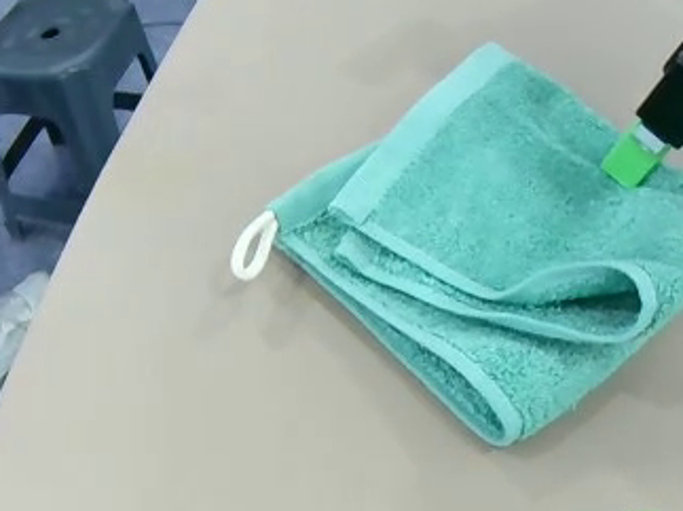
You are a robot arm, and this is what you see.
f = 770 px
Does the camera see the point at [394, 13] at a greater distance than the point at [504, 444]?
Yes
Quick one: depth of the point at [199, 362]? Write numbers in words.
Thirty-three centimetres
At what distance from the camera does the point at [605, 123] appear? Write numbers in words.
Thirty-nine centimetres
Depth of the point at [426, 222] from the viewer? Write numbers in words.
Thirty-six centimetres
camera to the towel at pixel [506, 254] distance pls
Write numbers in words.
Thirty-five centimetres
